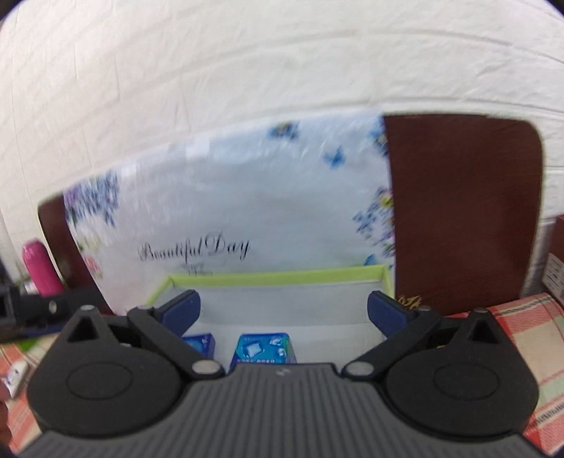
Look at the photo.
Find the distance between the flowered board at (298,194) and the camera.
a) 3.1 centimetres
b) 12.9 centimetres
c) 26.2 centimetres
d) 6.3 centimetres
c) 26.2 centimetres
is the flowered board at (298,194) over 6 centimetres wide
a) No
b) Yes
b) Yes
